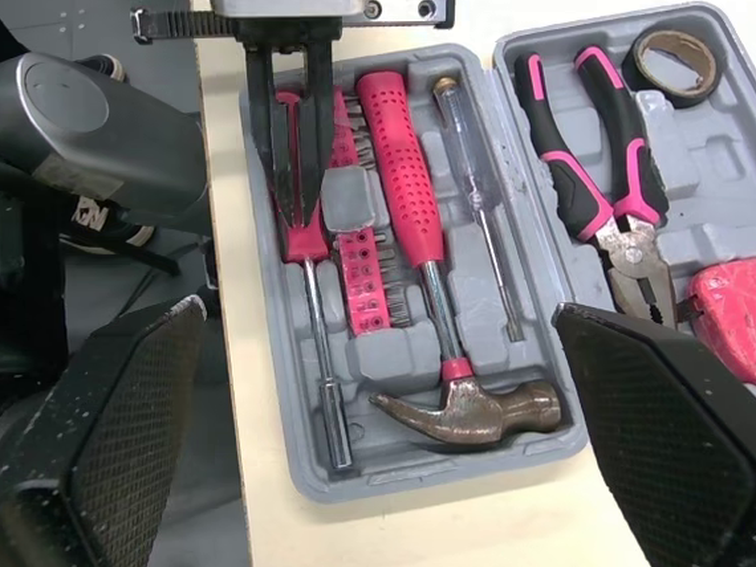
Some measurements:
The span of the tape roll at (670, 62) from edge to edge is 4.5 centimetres.
In this image, the depth of the tape roll at (670, 62) is roughly 26.1 centimetres.
